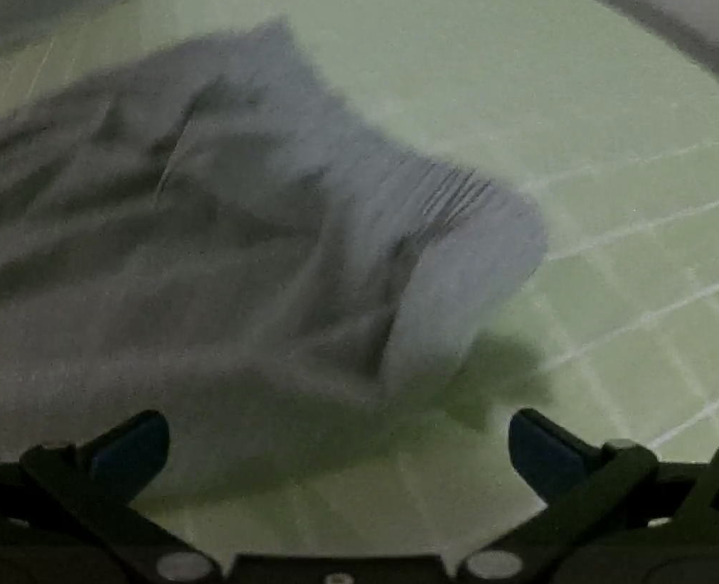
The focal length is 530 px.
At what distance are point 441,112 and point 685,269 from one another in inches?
6.80

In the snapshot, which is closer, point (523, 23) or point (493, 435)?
point (493, 435)

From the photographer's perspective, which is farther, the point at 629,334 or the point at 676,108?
the point at 676,108

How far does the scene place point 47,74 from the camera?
406 millimetres

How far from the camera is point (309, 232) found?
0.244 m

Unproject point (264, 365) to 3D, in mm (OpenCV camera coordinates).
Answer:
(-37, 29, 204)

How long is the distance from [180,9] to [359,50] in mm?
230

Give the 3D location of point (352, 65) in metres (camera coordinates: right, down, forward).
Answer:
(-0.005, -0.162, 0.356)

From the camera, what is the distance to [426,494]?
0.172 meters

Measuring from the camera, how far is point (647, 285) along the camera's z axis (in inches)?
8.71

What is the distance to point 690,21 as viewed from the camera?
0.365 meters

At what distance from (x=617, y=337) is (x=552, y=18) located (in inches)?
13.47

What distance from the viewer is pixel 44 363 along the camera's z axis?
21.0 centimetres

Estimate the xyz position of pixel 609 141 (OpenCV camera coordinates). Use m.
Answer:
(0.155, -0.092, 0.291)

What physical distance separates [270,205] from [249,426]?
0.374 feet

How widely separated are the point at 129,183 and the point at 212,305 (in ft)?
0.337

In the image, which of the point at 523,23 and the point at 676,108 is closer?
the point at 676,108

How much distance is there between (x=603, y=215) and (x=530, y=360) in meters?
0.101

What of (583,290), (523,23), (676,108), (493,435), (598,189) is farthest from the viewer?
(523,23)

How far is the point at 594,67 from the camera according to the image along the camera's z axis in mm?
352

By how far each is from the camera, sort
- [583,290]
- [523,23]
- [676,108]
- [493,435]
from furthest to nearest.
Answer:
[523,23]
[676,108]
[583,290]
[493,435]

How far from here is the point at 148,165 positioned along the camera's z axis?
276 millimetres

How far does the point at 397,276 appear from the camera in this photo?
22.4 cm
